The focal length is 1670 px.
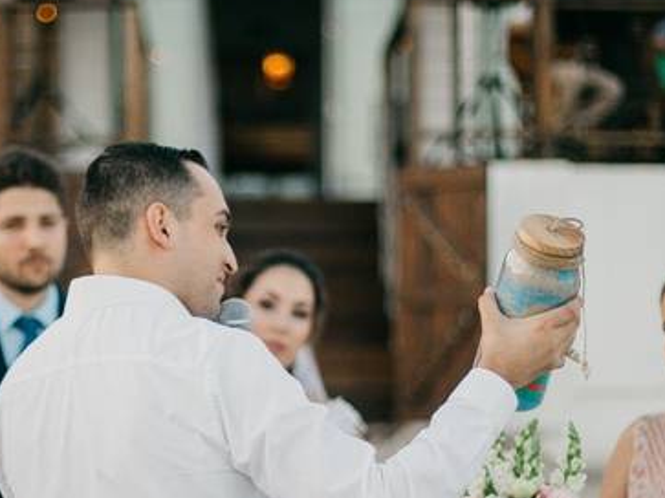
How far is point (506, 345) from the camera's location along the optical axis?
100 inches

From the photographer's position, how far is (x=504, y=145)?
1268 cm

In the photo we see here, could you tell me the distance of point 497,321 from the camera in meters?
2.57

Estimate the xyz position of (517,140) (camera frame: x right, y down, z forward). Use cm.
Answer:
(129, -76, 1194)

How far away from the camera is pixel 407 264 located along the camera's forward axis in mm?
11727

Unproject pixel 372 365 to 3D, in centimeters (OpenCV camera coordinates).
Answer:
(29, 84, 1205)

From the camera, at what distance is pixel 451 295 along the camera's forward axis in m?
11.2

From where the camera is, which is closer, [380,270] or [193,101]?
[380,270]

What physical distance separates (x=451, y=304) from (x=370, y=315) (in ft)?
5.04

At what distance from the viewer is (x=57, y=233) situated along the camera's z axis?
4.06 meters

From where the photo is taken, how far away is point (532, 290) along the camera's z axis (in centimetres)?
258

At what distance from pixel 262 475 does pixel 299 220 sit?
11324 mm

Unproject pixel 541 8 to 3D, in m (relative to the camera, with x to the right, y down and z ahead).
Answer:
(1.42, -1.64, 11.64)

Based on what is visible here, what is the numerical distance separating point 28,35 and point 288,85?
28.9ft

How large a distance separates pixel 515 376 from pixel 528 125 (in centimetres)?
938

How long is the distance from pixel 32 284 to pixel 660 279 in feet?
25.4

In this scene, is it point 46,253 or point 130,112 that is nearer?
point 46,253

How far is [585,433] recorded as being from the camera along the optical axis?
1147 cm

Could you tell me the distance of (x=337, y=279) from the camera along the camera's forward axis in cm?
1311

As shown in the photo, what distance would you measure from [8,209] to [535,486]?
56.9 inches

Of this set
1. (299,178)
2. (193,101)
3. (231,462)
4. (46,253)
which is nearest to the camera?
(231,462)

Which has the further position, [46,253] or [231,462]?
[46,253]

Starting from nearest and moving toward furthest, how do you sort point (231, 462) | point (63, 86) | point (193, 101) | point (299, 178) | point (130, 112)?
1. point (231, 462)
2. point (130, 112)
3. point (63, 86)
4. point (193, 101)
5. point (299, 178)
